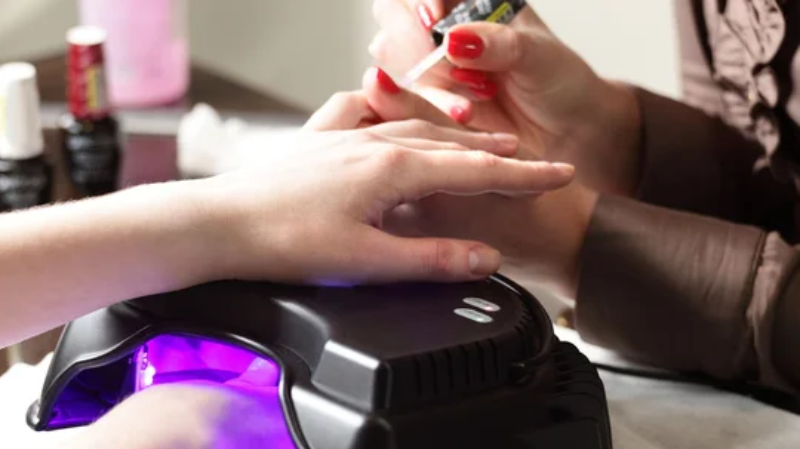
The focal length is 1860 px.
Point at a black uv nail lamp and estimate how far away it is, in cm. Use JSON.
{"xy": [378, 405], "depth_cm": 62.5}
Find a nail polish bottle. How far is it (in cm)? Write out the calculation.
Location: (89, 116)
Endpoints: (82, 27), (95, 194)
Size in the image = √((95 - 82)² + (194 - 27)²) = 168 px
Physical size ≈ 8.9 cm
Depth = focal length × physical size / size in the image = 1860 × 8.9 / 168 = 98.5 cm
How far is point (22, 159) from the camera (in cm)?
94.2
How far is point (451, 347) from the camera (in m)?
0.637
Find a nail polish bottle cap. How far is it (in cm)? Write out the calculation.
Location: (17, 113)
Endpoints: (14, 62), (20, 159)
Size in the image = √((20 - 14)² + (159 - 62)²) = 97 px
Physical size ≈ 4.8 cm
Depth = focal length × physical size / size in the image = 1860 × 4.8 / 97 = 92.0 cm
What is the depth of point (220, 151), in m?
1.015
